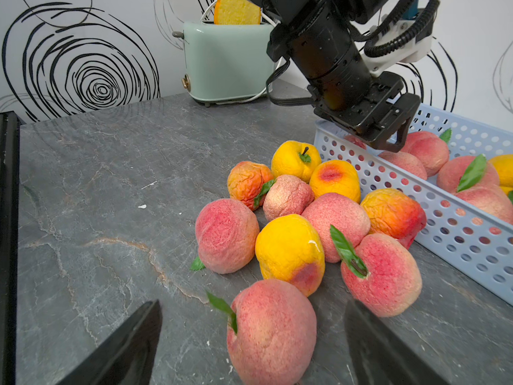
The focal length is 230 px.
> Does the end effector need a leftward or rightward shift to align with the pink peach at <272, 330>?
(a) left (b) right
b
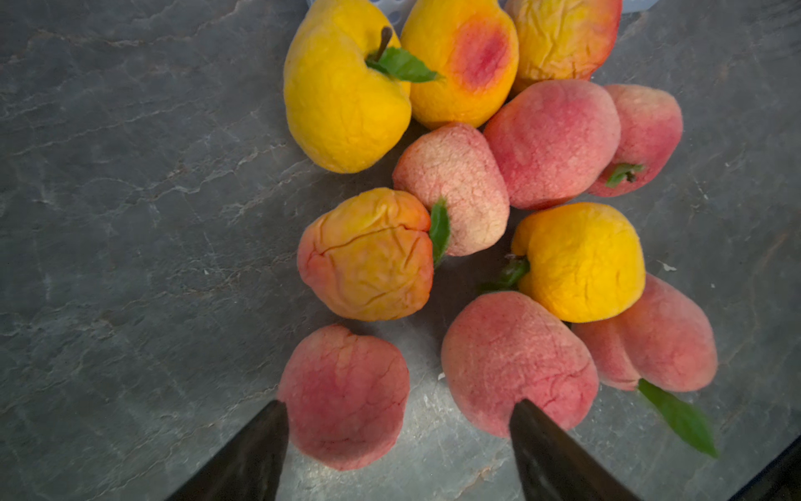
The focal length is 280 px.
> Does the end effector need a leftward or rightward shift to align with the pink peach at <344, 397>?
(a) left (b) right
a
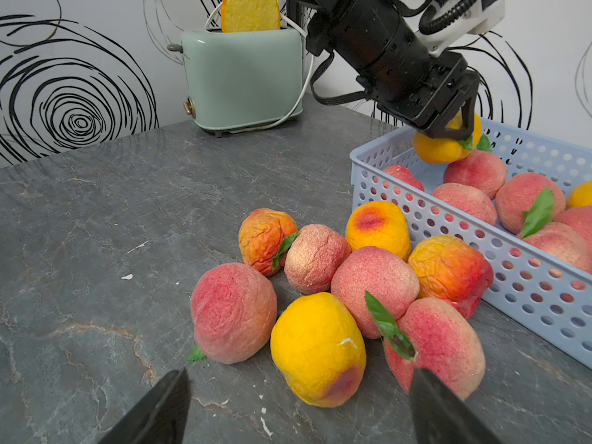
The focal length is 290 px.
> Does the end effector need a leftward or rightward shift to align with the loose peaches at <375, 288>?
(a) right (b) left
a
